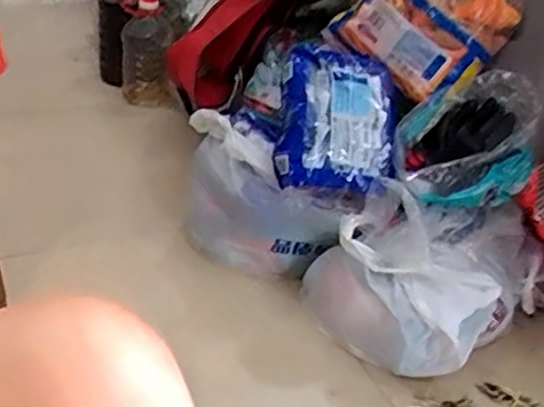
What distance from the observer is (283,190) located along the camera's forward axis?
102.2 cm

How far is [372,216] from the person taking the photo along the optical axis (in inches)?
40.23

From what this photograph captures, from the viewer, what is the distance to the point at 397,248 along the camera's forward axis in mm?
986

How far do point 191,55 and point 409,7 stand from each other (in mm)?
527

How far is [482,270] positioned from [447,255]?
0.196 feet

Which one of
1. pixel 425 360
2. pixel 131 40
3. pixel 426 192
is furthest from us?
pixel 131 40

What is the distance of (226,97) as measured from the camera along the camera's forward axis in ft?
4.27

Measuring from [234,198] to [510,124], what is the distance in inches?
17.31

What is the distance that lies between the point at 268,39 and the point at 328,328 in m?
0.58

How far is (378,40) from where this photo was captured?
1.04 m

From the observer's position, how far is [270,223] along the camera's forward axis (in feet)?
3.50

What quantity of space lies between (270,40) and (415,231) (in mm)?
521

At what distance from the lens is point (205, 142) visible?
1163mm

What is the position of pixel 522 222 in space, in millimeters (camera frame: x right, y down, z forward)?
(403, 30, 1061)

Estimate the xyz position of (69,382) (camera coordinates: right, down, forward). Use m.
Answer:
(-0.104, 0.092, 0.345)

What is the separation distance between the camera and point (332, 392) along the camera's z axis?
0.96 meters

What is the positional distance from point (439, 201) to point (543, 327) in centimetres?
28.4

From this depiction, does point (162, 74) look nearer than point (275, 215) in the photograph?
No

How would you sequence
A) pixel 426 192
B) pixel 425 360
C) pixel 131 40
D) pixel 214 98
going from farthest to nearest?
pixel 131 40, pixel 214 98, pixel 426 192, pixel 425 360

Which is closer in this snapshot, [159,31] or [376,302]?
[376,302]

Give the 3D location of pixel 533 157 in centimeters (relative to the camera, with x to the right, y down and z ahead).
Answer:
(41.3, -7.3, 104.5)

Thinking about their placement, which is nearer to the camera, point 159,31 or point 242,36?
point 242,36

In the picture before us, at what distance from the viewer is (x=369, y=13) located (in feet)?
3.46
